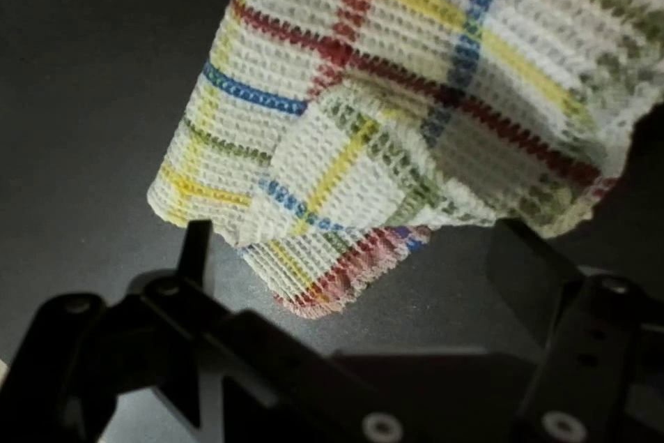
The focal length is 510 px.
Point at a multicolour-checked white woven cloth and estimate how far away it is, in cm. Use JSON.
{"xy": [403, 65], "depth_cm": 18.0}
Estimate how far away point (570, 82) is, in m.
0.14
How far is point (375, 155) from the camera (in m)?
0.18
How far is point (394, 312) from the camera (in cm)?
23.8
